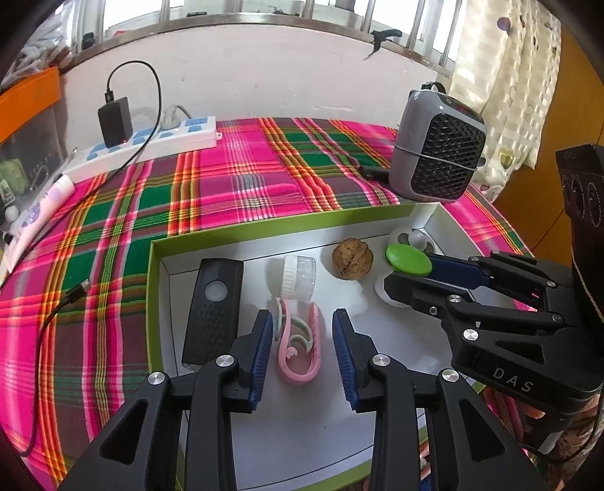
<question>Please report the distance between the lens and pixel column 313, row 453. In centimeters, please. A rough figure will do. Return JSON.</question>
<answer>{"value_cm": 9}</answer>
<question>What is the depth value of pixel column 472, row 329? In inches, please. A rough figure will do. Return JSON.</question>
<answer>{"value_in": 3}</answer>
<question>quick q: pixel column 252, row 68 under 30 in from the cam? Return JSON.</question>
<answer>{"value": true}</answer>
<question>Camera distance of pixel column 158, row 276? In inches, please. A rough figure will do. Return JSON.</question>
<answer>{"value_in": 5}</answer>
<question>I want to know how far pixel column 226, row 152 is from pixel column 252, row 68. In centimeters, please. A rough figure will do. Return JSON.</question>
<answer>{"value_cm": 24}</answer>
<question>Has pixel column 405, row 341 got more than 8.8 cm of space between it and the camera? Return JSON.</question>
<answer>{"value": true}</answer>
